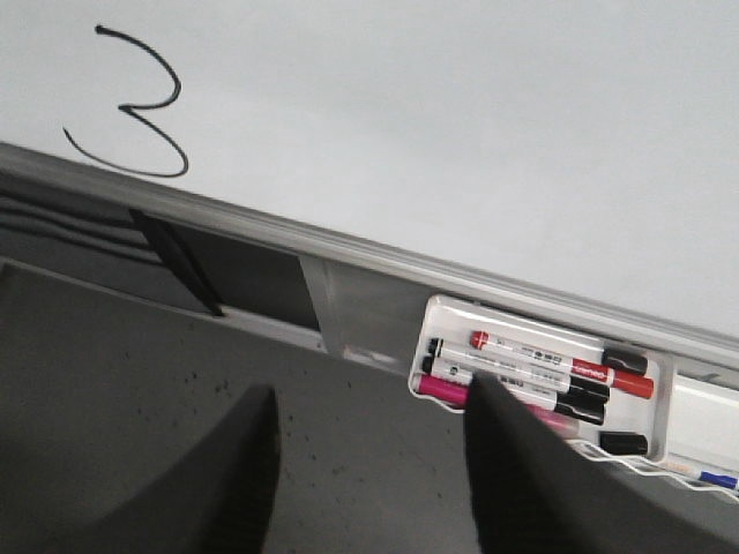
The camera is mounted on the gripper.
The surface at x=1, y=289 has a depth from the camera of one hundred twenty centimetres.
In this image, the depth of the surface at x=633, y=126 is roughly twenty-six centimetres.
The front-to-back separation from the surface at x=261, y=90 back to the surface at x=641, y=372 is sixteen centimetres.
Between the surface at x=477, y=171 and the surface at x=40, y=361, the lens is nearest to the surface at x=477, y=171.
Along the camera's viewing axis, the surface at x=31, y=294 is one hundred twenty centimetres out.
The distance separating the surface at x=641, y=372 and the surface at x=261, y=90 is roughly thirty-six centimetres.
